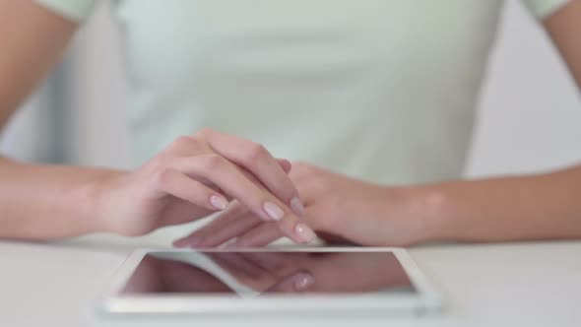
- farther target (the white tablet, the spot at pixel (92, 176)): The spot at pixel (92, 176).
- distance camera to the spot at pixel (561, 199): 109.8 cm.
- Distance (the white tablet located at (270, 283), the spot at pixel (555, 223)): 39.7 cm.
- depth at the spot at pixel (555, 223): 107.6 cm.
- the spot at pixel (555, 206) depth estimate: 108.7 cm.
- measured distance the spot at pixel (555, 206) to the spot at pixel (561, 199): 1.5 cm.
